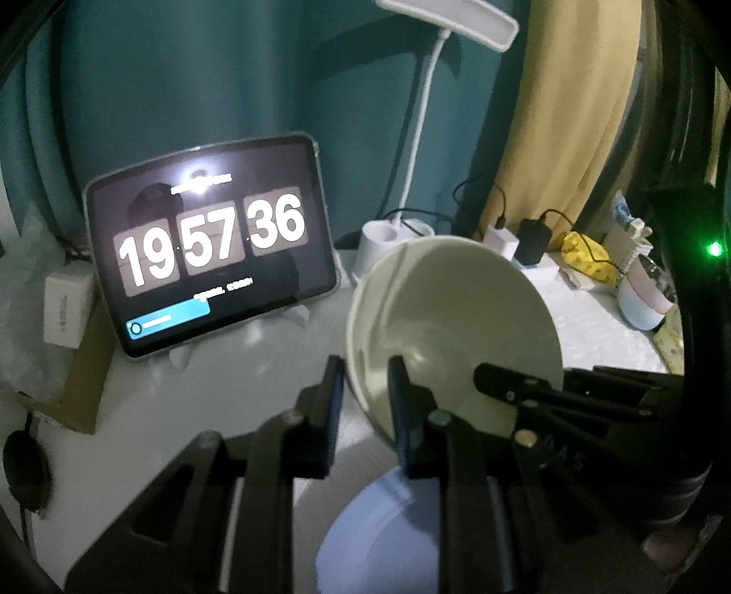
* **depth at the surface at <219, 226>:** 23.3 centimetres
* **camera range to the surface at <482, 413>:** 14.4 centimetres
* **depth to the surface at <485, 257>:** 15.2 centimetres
